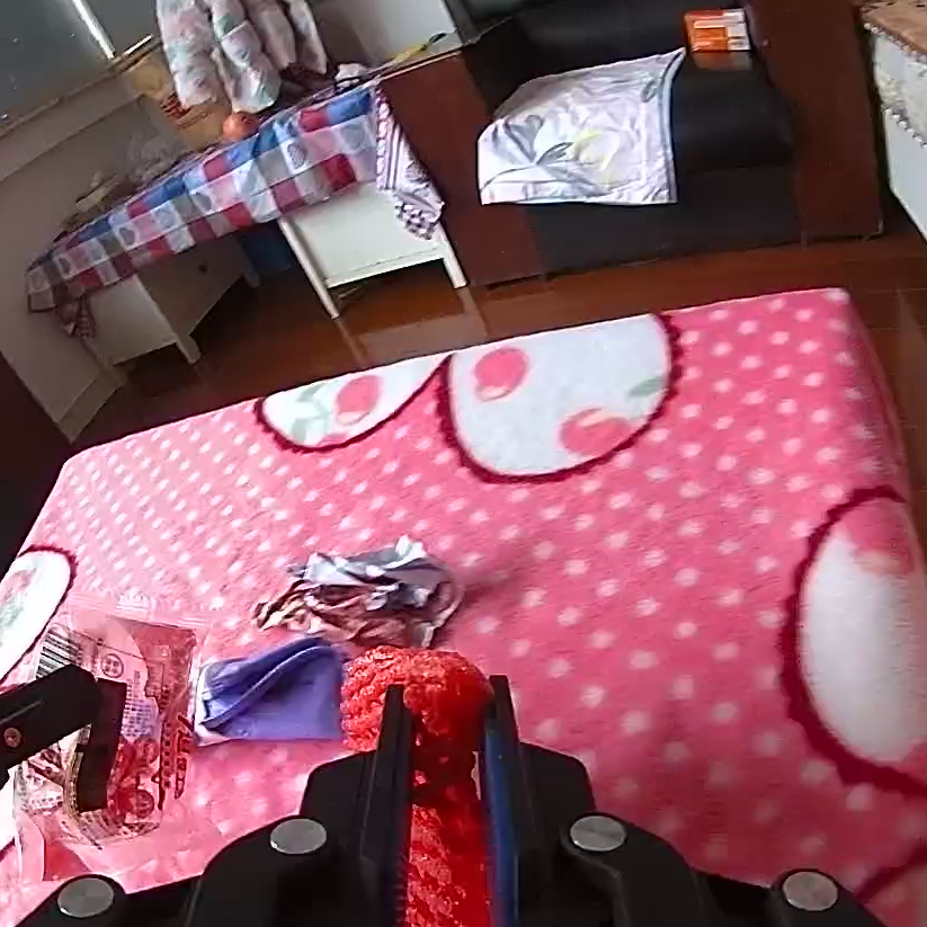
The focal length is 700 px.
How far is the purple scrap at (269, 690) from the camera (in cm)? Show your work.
Physical span ≈ 3.4 cm
Edges: (269, 648), (270, 740)
Apparent span = √((270 - 269)² + (740 - 648)²) = 92 px
Depth = focal length · physical span / apparent span = 700 · 3.4 / 92 = 25.9 cm
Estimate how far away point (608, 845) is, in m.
0.08
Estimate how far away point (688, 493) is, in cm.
25.1
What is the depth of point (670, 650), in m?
0.21
